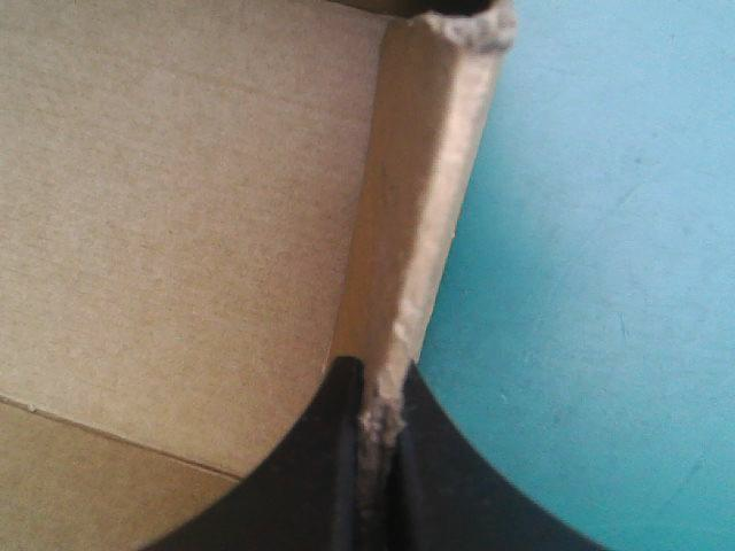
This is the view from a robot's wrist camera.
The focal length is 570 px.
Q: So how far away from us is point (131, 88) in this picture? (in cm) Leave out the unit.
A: 20.5
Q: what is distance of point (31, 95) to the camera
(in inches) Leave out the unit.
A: 8.3
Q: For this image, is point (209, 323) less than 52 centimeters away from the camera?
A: yes
